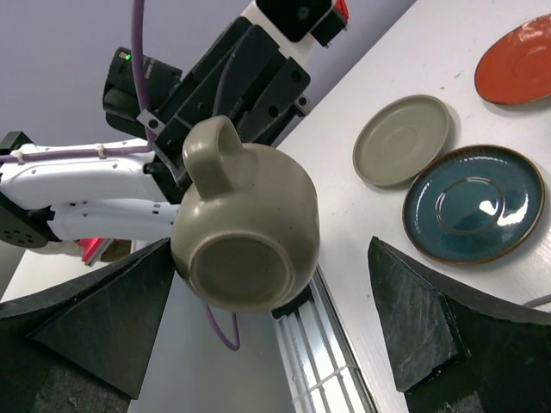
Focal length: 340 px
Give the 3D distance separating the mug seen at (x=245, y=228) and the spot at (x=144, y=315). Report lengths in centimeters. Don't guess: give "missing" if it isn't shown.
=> about 4.6 cm
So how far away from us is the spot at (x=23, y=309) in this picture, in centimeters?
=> about 7.1 cm
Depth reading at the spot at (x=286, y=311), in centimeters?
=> about 48.1 cm
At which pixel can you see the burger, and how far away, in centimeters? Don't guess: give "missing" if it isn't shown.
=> missing
